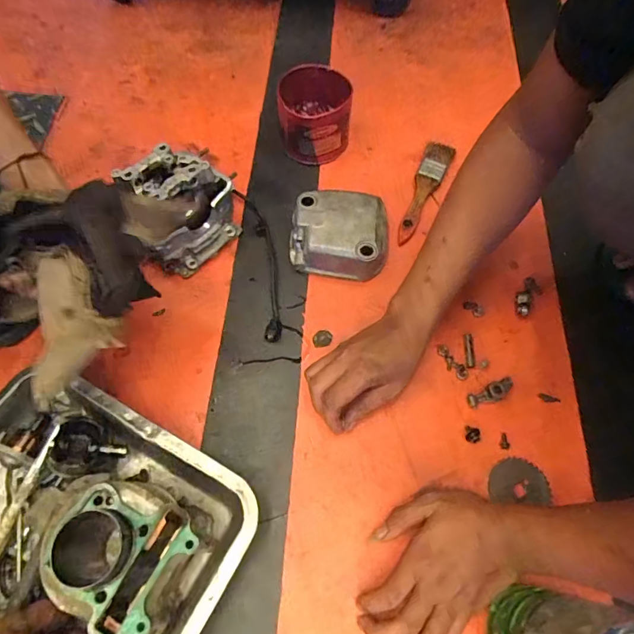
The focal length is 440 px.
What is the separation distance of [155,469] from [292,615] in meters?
0.191

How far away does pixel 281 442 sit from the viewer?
18.22 inches

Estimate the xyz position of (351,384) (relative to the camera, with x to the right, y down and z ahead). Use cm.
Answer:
(3.3, 6.5, 42.1)

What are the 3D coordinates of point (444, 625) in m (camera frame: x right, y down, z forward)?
(0.106, 0.256, 0.364)

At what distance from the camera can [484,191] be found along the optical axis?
0.431m

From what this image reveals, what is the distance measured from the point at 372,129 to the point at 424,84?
0.134 metres

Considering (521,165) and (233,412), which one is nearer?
(521,165)

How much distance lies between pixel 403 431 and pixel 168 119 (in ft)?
1.922

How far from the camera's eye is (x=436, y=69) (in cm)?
72.5

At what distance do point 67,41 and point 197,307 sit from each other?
0.621 meters

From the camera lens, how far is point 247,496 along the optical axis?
0.399m

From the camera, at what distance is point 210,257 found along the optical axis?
1.809 ft

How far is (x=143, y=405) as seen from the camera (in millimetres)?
476

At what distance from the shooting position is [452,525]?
39.0 centimetres

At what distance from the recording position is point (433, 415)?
47.7 centimetres

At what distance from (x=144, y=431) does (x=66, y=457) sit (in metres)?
0.083

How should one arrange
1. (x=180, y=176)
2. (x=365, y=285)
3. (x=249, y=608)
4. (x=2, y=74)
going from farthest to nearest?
(x=2, y=74) > (x=365, y=285) > (x=180, y=176) > (x=249, y=608)

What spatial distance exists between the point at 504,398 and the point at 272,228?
348 mm

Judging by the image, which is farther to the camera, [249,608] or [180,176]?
[180,176]

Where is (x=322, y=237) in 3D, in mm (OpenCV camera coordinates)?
(7, -92, 506)

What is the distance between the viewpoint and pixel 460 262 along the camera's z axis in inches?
17.52

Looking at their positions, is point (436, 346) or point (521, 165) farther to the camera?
point (436, 346)

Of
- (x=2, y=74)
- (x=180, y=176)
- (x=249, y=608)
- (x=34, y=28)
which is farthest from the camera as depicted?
(x=34, y=28)
